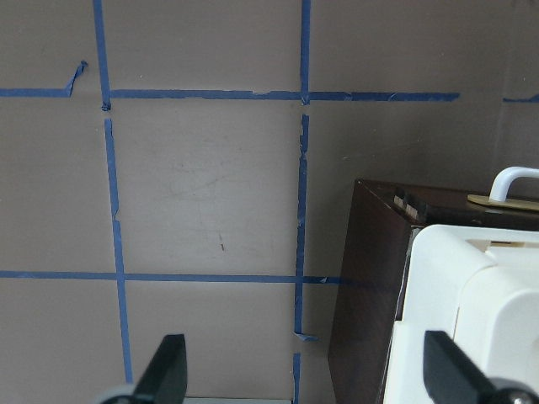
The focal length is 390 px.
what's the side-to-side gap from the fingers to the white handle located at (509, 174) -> Estimate: 19.5 centimetres right.
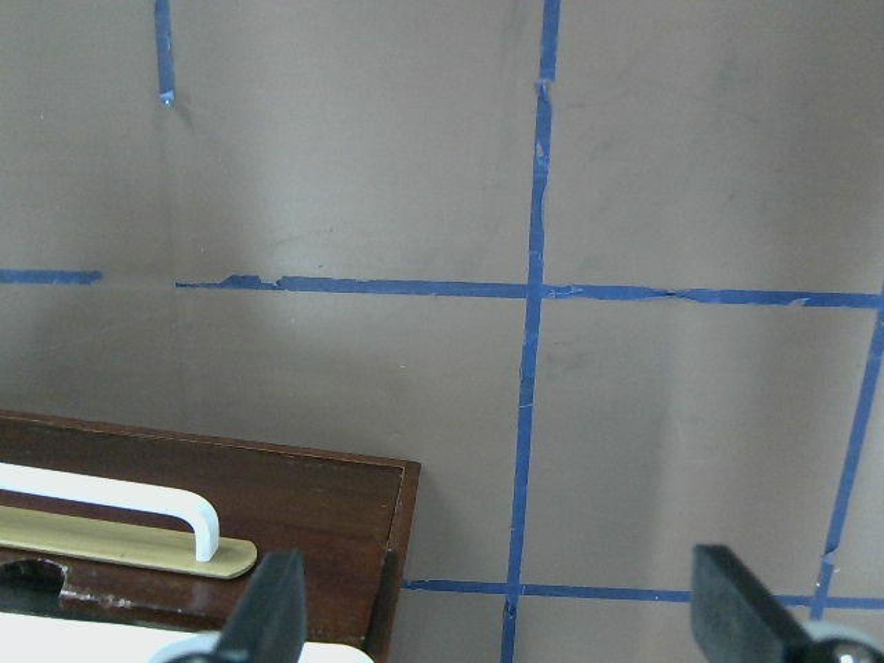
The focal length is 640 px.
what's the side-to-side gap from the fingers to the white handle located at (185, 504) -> Estimate: 13.6 centimetres left.
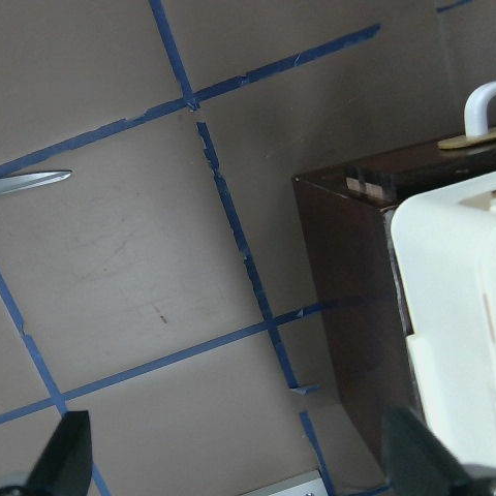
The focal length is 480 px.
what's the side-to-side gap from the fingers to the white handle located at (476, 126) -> Estimate: 16.1 centimetres right.
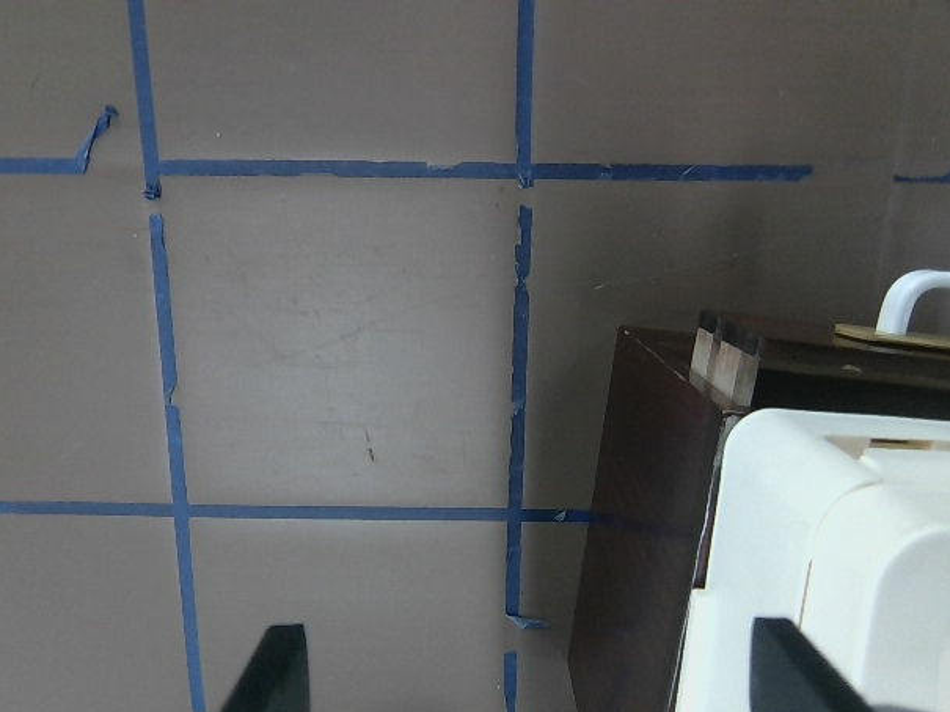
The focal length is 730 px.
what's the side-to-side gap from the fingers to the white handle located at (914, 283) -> Estimate: 20.7 centimetres right.
